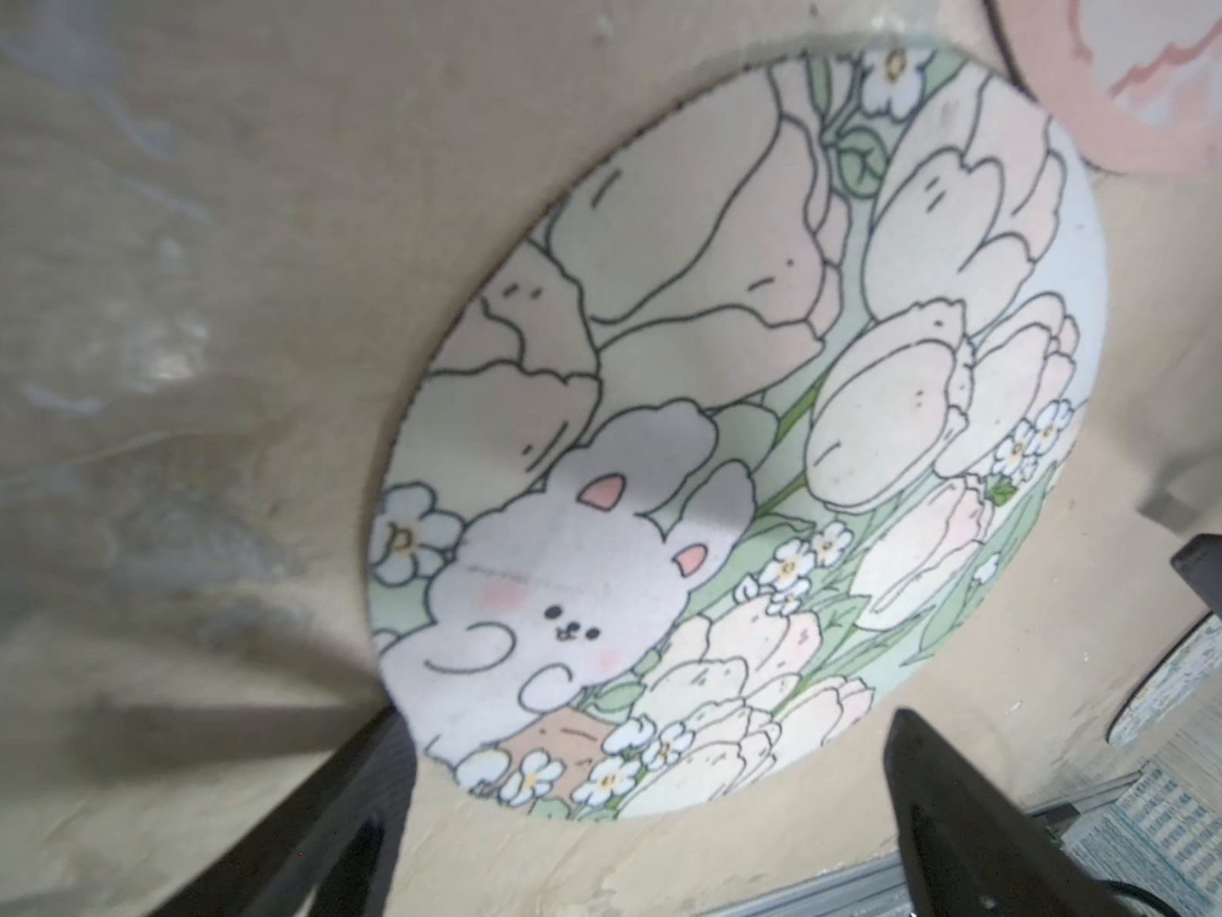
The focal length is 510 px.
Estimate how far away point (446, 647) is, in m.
0.09
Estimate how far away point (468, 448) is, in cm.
7.7
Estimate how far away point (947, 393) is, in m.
0.12
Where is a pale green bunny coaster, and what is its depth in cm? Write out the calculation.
Location: (735, 437)
Opposite edges: (439, 761), (1037, 108)
Apparent span = √((1037 − 439)² + (761 − 108)²) = 885 px
Actual span ≈ 16.0 cm
Depth = focal length × actual span ÷ apparent span = 510 × 16.0 ÷ 885 = 9.2 cm
